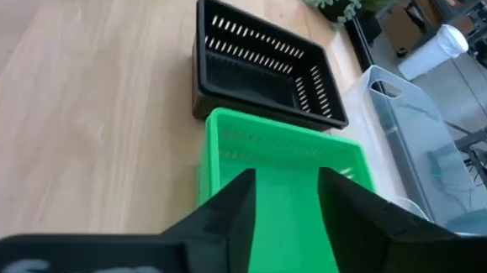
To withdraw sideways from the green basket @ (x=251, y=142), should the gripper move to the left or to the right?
Right.

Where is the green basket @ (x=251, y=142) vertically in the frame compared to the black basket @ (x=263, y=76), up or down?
Down.

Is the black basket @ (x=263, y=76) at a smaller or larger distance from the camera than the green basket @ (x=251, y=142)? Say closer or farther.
Farther.

